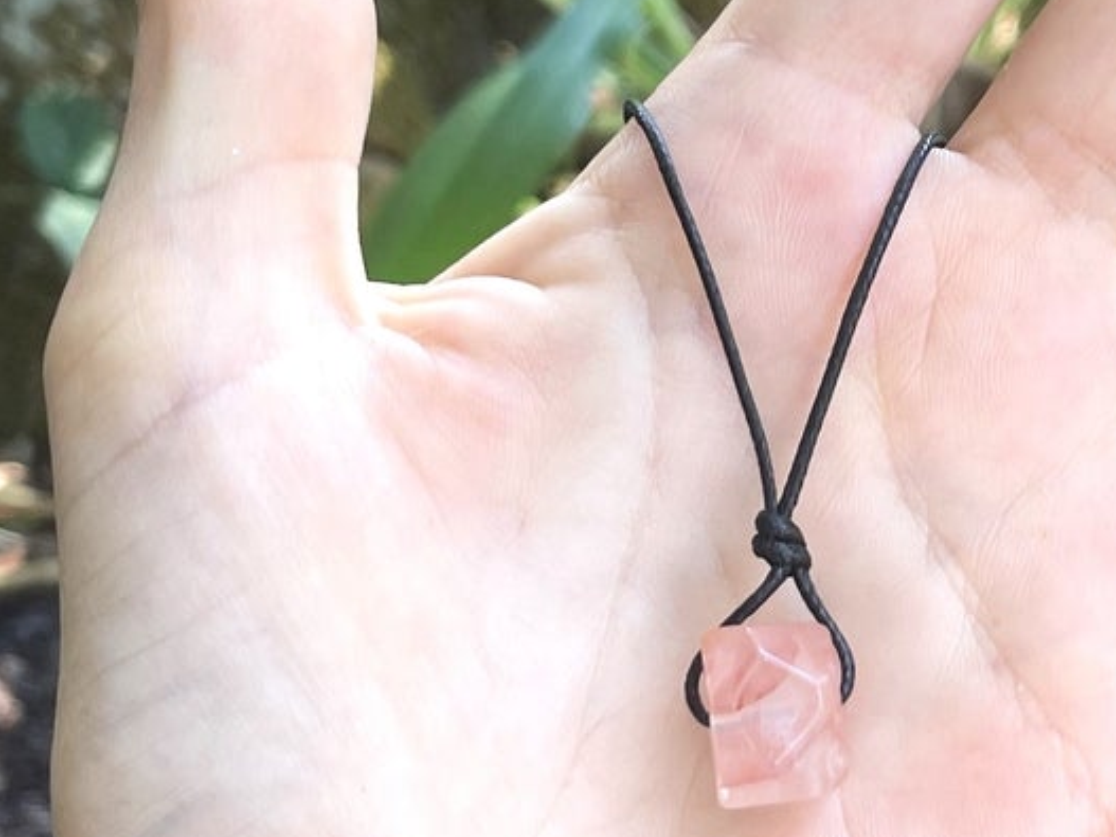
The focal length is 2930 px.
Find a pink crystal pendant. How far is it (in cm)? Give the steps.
Pixel: (774, 710)
Edges: (769, 619), (776, 806)
Size in the image = sqrt((776 - 769)^2 + (806 - 619)^2) = 187 px
True size: about 2.0 cm
Depth = focal length * true size / size in the image = 2930 * 2.0 / 187 = 31.3 cm
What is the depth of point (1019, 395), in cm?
34.0
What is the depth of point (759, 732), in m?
0.309
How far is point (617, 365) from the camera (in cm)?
33.1
